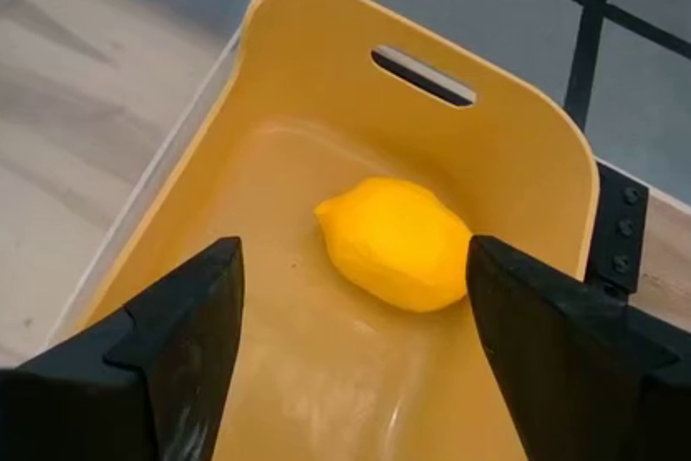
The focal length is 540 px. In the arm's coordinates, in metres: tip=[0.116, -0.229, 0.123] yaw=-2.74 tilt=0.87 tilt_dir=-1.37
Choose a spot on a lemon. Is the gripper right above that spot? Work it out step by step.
Lemon: pixel (396, 236)
Going straight down, the gripper lands at: (265, 357)
Error right in the image ≈ 0.044 m
Error up in the image ≈ 0.041 m
Image right, in the arm's axes = (cos(yaw), sin(yaw)) = (cos(-2.74), sin(-2.74)) = (-0.920, -0.391)
Image up, in the arm's axes = (-sin(yaw), cos(yaw)) = (0.391, -0.920)
Move = error right × image right + error up × image up = 0.044 × (-0.920, -0.391) + 0.041 × (0.391, -0.920) = (-0.024, -0.055) m
Goal = tip + move = (0.116, -0.229) + (-0.024, -0.055) = (0.092, -0.284) m
Length of the move = √((-0.024)² + (-0.055)²) = 0.060 m
Lined up (within 0.02 m)? 0.060 ≥ 0.02, so no
